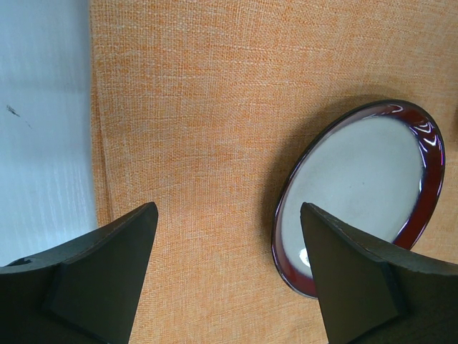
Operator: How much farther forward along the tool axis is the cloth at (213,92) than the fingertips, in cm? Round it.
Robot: 8 centimeters
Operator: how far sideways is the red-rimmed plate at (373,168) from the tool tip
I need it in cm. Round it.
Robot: Right by 14 centimeters
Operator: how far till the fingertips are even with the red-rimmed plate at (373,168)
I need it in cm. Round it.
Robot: 9 centimeters
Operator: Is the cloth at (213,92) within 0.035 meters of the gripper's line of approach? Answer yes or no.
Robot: Yes
